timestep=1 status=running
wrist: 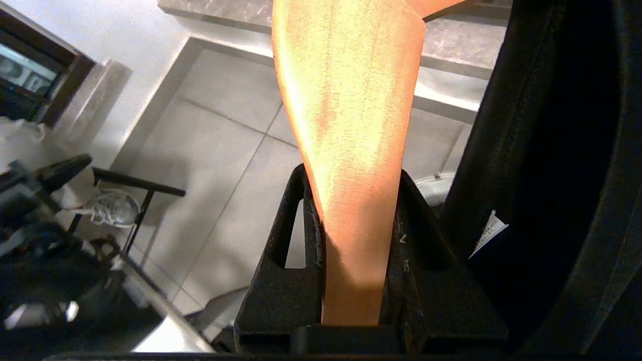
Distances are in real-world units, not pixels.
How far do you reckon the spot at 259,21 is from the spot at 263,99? 35 cm.
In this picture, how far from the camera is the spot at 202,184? 129 cm.
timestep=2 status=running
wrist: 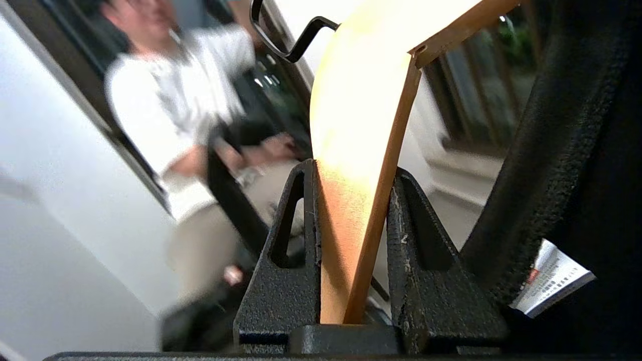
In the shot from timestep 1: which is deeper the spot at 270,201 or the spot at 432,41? The spot at 270,201.
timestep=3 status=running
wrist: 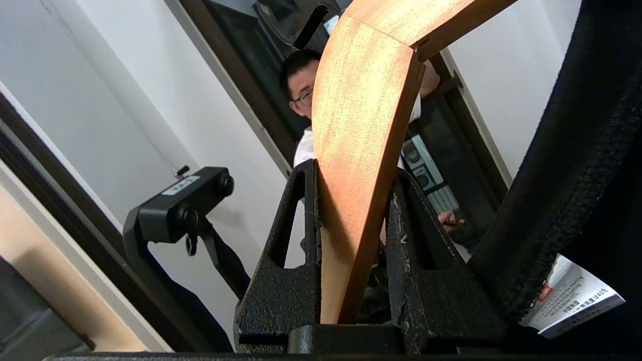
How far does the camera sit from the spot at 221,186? 30 cm.
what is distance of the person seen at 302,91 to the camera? 100 cm.
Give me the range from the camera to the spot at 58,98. 97 cm.
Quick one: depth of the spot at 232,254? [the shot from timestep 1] 111 cm.
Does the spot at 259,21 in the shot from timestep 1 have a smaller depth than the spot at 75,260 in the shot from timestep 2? Yes.
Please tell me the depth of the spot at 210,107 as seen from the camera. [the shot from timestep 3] 130 cm.
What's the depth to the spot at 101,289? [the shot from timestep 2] 118 cm.
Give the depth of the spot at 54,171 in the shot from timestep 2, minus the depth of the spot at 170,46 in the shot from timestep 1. -23 cm.
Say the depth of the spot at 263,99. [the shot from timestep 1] 126 cm.
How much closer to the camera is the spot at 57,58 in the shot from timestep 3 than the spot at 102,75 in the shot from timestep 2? 17 cm.
